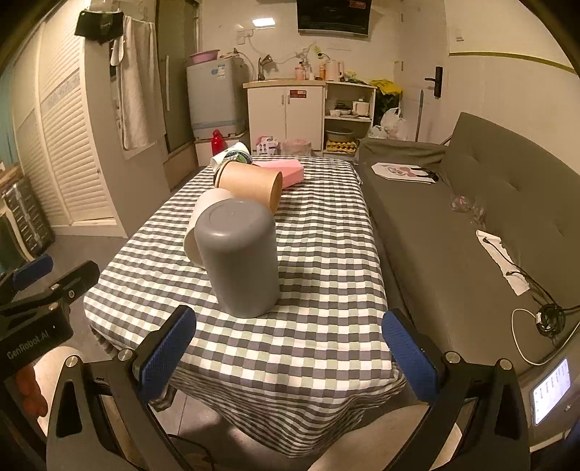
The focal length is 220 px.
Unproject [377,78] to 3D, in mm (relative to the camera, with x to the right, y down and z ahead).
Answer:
(955, -1793, 1800)

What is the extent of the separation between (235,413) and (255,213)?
0.287 meters

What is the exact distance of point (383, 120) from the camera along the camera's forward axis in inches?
71.84

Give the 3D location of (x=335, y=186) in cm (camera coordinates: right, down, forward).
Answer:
(9.4, -11.8, 44.9)

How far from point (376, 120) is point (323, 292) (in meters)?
2.257

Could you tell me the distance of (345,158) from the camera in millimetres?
2076

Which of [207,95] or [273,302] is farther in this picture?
[207,95]

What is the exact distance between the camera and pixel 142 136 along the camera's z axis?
3.585 ft

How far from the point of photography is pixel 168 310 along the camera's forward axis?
8.40 inches

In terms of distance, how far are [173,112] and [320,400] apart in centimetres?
217.0

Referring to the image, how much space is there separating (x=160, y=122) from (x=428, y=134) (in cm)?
207.6

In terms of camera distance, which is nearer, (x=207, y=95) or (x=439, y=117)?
(x=439, y=117)

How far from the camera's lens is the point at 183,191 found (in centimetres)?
45.4

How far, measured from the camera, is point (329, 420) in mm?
172

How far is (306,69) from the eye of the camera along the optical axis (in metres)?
1.648

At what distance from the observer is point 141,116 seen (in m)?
1.020

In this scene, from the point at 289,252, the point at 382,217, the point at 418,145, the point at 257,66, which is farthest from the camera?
the point at 257,66
